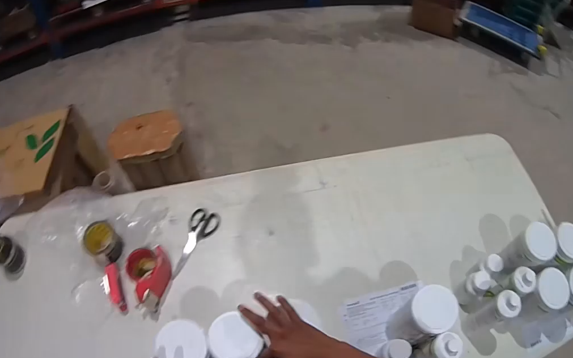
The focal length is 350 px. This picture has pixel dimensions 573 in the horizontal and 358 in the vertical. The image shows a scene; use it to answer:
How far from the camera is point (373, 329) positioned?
2.422 ft

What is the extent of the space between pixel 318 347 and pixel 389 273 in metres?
0.386

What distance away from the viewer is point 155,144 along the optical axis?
4.331 feet

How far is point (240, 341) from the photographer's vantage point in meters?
0.550

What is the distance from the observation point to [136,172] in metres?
1.361

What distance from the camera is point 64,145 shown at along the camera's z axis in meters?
1.162

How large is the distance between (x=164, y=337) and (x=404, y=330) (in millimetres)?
482

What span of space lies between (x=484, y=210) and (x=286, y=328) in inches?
27.45

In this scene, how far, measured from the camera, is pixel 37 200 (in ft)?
3.057

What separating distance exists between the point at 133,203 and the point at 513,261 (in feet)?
3.189

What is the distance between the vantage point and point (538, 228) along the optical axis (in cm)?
64.7

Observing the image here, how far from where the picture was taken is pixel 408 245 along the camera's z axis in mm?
859

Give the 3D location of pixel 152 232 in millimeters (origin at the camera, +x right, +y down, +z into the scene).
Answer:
(-355, 141, 872)

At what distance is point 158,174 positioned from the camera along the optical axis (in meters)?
1.393

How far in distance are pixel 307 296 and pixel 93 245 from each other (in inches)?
21.70

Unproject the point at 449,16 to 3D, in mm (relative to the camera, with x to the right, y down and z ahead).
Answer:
(1407, -1425, 2559)

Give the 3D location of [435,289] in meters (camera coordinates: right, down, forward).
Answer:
(0.285, 0.210, 0.601)
